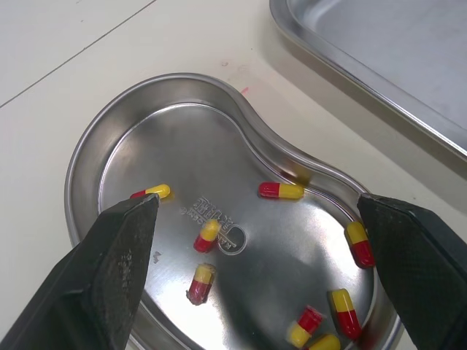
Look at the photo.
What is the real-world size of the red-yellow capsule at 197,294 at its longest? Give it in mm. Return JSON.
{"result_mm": 20}
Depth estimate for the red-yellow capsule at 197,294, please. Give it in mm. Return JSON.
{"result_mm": 135}
